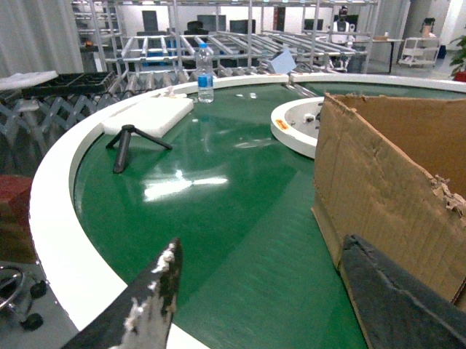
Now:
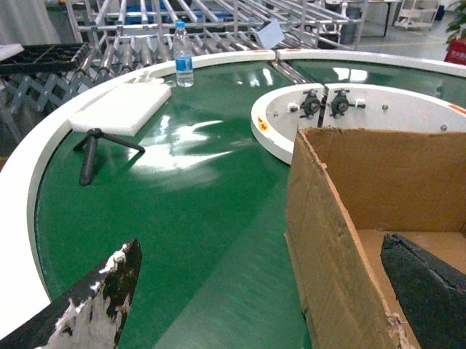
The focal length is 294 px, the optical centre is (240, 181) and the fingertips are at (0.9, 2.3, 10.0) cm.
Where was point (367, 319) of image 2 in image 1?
[410, 201]
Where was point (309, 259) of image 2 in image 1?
[342, 204]
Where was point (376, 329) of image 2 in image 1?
[421, 200]
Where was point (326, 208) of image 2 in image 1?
[359, 142]
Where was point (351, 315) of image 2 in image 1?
[392, 215]
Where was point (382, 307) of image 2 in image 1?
[425, 177]
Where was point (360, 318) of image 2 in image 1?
[402, 207]
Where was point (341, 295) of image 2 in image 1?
[380, 207]
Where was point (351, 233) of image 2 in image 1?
[387, 142]
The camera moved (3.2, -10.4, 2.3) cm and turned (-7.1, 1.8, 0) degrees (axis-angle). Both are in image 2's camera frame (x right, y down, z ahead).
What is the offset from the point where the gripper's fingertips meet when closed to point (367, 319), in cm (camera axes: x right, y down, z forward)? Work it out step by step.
Same point in image 1: (410, 201)
Lens distortion: small
Corrected for the turn = (410, 201) rotated by (7.1, -1.8, 0) degrees = (398, 164)
Shift in y = 164 - 319 = -155 px
Pixels from centre = 164 - 181 = -17 px
Depth = (focal length * move down - pixels from centre * move ahead) / shift = (294 * (-10.4) - (-17) * 2.3) / (-155) = (-3057.6 - (-39.1)) / (-155) = -3018.5 / (-155) = 19.5 cm
Right of the camera ≈ 8.5 cm
Down from the camera ≈ 9.3 cm
Offset = (right, down, depth) - fingertips = (8.5, 9.3, 19.5) - (0.9, 2.3, 10.0) = (7.6, 7.0, 9.5) cm
Would the fingertips close on that exact spot? no
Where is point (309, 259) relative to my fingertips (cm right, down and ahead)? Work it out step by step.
Same point in image 1: (342, 204)
Lens distortion: small
Corrected for the turn = (342, 204) rotated by (7.1, -1.8, 0) degrees = (332, 167)
Shift in y = 167 - 259 = -92 px
Pixels from centre = 167 - 181 = -14 px
Depth = (focal length * move down - pixels from centre * move ahead) / shift = (294 * (-10.4) - (-14) * 2.3) / (-92) = (-3057.6 - (-32.2)) / (-92) = -3025.4 / (-92) = 32.9 cm
Right of the camera = (x - centre x) * depth / focal length = (309 - 240) * 32.9 / 294 = 7.7 cm
Down from the camera = (y - centre y) * depth / focal length = (259 - 181) * 32.9 / 294 = 8.7 cm
Offset = (right, down, depth) - fingertips = (7.7, 8.7, 32.9) - (0.9, 2.3, 10.0) = (6.8, 6.4, 22.9) cm
Would the fingertips close on that exact spot? no
